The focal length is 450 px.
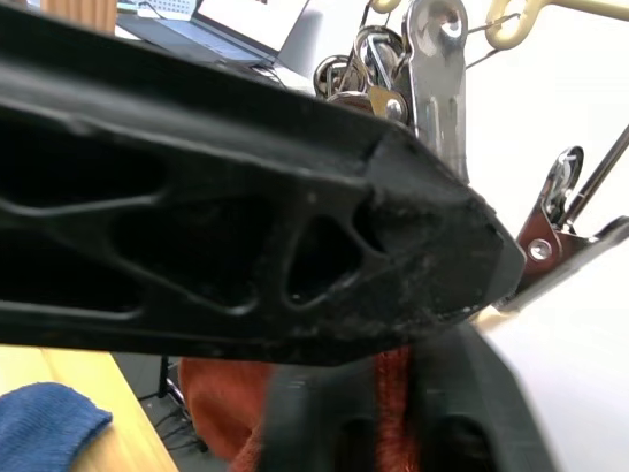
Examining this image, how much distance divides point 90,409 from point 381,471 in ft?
0.804

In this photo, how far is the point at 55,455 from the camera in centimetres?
23.1

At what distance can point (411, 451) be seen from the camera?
0.207ft

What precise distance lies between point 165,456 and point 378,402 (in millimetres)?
239

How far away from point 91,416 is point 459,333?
245 mm

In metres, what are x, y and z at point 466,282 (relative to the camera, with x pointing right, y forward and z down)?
(0.021, 0.061, 0.006)

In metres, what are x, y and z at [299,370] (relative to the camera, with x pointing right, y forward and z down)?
(-0.002, 0.068, 0.020)

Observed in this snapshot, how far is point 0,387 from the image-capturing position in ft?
0.881

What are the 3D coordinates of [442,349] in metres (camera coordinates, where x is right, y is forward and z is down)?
(0.020, 0.069, 0.017)

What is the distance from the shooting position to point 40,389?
0.256 m

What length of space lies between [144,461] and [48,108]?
0.856 feet

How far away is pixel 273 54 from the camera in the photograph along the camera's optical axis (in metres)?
1.171

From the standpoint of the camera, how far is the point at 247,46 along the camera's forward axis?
3.975 ft

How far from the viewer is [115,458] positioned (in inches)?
9.82

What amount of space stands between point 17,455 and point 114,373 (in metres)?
0.068

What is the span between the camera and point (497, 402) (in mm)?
60

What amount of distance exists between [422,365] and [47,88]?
58 mm

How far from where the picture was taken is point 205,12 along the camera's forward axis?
129.9 cm
